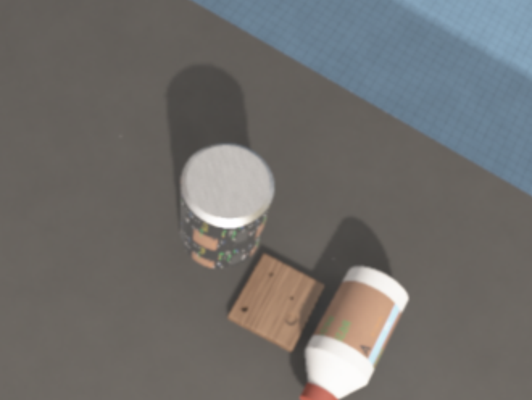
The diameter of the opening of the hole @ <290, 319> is 1.1 centimeters.
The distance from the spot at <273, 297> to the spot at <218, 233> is 10.1 centimeters.
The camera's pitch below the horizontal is 64 degrees.
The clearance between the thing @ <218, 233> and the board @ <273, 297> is 0.9 centimeters.
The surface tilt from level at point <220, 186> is 0 degrees.
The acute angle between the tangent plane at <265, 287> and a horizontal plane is 0 degrees.
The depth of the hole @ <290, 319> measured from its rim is 0.3 centimeters.
